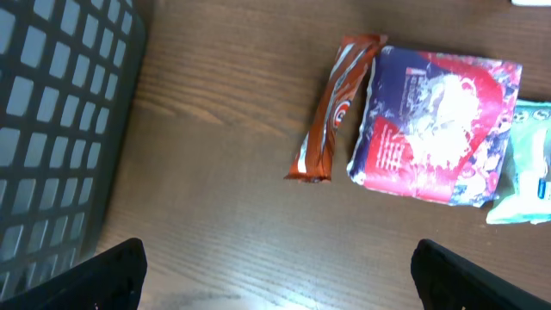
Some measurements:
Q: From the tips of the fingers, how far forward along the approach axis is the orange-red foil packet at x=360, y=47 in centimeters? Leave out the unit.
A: 23.1
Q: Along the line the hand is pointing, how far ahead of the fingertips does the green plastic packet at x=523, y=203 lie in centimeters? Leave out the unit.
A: 13.2
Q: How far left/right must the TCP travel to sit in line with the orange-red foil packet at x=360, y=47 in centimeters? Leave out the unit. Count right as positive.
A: +8.3
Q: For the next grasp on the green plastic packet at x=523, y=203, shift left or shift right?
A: right
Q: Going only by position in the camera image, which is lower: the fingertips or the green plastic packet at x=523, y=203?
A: the fingertips
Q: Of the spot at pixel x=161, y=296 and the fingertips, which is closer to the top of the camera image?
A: the fingertips
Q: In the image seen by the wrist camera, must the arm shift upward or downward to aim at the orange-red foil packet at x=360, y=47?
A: up
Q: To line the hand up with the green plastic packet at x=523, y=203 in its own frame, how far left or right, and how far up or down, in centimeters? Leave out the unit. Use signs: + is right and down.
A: +21.8, +7.4
